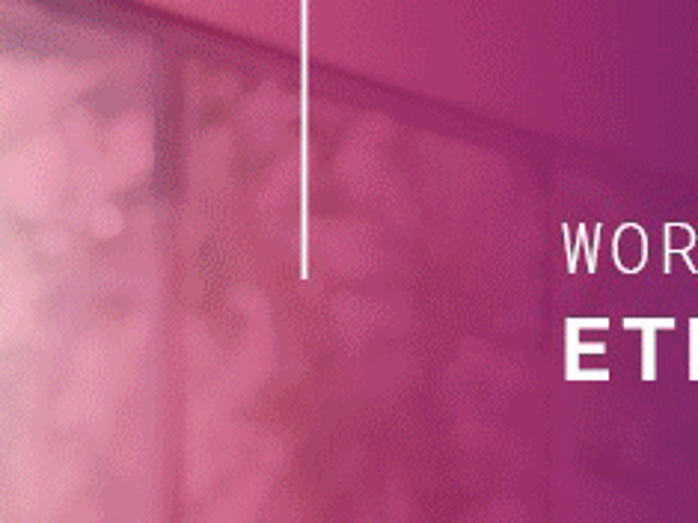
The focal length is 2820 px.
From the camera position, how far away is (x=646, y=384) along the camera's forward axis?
2.84m

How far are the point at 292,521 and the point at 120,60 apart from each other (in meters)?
0.48

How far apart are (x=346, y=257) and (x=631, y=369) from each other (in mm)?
295

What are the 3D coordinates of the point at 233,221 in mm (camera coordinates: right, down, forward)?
(-113, -40, 2803)

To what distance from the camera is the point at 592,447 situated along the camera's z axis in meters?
2.84

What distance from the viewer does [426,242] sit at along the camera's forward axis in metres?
2.83

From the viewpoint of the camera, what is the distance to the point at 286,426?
110 inches

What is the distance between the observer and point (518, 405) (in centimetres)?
283

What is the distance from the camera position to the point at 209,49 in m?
2.80

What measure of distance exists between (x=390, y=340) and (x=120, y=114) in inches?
13.6

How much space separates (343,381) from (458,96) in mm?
300

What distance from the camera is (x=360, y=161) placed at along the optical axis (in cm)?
282

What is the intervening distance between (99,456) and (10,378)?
0.12 metres

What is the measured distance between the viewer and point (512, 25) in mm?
2849

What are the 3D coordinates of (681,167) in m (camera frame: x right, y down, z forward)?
(0.32, -0.09, 2.87)

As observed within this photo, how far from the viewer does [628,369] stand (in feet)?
9.33

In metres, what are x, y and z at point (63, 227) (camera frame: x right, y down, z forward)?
(-0.28, -0.03, 2.80)

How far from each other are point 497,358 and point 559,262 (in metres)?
0.11
